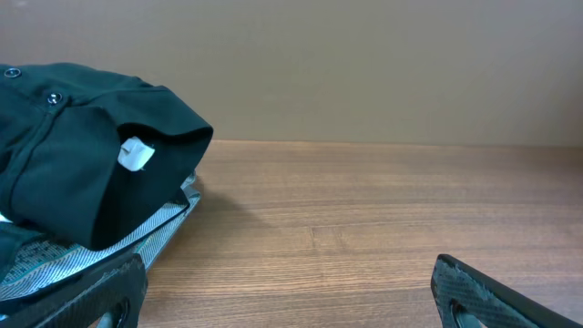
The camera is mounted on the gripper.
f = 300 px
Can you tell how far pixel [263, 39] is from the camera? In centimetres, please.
about 52.2 centimetres
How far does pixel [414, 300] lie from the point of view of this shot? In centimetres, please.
about 29.9 centimetres
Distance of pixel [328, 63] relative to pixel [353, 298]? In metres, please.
about 0.416 metres
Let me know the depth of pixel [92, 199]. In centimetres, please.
about 22.2 centimetres
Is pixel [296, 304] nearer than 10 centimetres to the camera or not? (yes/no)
no
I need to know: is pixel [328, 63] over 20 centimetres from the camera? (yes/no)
yes
